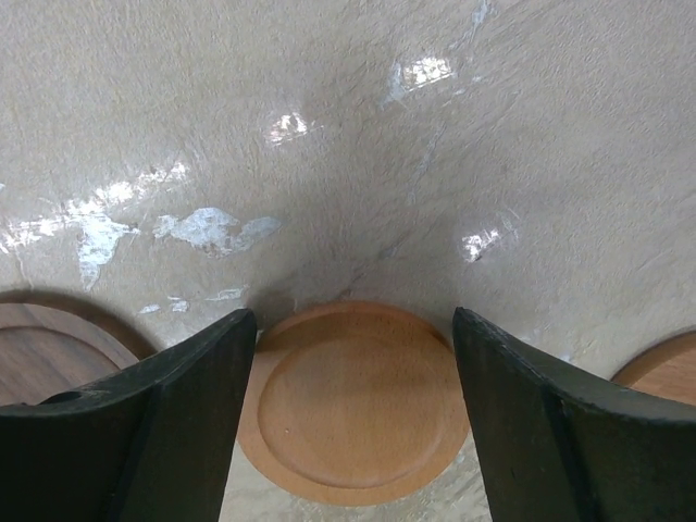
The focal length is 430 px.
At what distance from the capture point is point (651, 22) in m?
0.12

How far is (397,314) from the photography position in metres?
0.15

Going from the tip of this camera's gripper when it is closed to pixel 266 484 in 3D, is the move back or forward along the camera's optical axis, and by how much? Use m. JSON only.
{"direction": "forward", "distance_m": 0.030}

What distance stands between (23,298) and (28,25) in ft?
0.28

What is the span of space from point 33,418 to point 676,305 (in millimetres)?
185

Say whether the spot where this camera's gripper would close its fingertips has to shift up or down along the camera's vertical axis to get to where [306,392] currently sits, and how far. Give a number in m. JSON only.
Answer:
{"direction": "down", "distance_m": 0.027}

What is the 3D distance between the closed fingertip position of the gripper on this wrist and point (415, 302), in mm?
23

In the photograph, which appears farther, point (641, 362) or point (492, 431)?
point (641, 362)

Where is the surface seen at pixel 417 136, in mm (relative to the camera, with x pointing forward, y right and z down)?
(132, 19, -40)

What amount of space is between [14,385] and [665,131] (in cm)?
23.8

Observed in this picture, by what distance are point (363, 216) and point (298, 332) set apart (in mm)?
46

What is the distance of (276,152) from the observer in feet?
0.44

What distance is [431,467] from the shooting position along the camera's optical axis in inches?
6.63

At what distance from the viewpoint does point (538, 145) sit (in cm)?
13.3

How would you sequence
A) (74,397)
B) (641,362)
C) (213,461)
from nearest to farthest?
(74,397) → (213,461) → (641,362)

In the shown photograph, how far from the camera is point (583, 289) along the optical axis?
15.0cm

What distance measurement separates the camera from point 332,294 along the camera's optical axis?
150 millimetres

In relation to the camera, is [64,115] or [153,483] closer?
[153,483]

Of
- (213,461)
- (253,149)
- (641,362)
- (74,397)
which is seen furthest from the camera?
(641,362)

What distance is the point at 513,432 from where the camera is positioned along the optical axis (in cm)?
9.6

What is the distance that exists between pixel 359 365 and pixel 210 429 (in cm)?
5.9

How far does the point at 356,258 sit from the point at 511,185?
56 millimetres

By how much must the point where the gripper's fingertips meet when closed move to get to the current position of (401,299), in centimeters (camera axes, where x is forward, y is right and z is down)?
(0.1, 1.7, -0.7)

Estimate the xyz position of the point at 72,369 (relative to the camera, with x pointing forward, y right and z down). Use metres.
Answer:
(0.151, -0.102, 0.036)

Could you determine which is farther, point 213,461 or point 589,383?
point 213,461

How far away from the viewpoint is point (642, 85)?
127 mm

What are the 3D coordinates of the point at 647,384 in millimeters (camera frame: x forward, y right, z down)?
(155, 107, 43)
